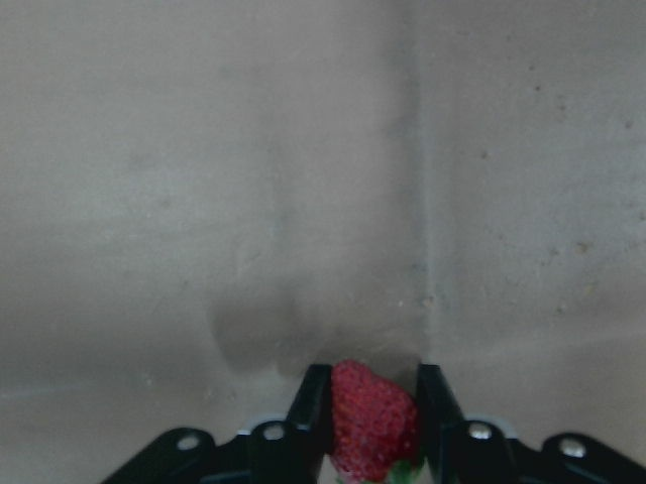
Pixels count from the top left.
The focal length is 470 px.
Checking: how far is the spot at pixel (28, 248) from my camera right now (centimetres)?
Approx. 13.0 cm.
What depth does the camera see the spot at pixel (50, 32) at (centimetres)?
Approx. 11.7 cm.
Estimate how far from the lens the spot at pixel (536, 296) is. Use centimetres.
Approx. 15.2 cm.
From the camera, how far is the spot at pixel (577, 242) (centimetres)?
Approx. 14.9 cm.
